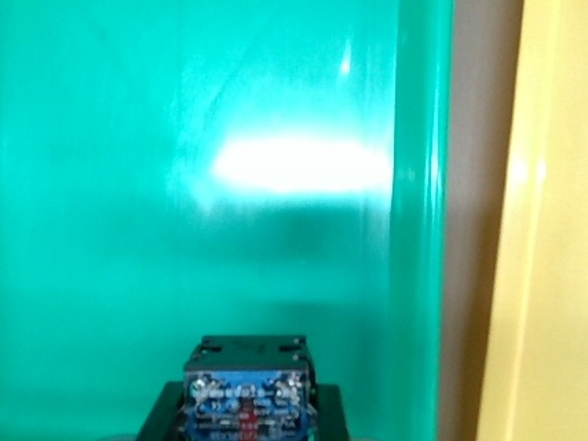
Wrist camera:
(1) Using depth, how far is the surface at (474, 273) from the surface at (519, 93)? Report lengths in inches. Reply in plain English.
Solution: It comes to 3.4 in.
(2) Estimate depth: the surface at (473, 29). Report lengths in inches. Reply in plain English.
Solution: The surface at (473, 29) sits about 9.9 in away.
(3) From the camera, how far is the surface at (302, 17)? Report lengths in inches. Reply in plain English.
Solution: 10.1 in, roughly.
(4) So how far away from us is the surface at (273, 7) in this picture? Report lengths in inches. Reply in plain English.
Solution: 10.2 in, roughly.
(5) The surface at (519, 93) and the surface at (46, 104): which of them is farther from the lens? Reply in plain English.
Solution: The surface at (46, 104) is more distant.
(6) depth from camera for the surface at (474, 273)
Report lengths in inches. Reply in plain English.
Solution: It's about 10.1 in away.
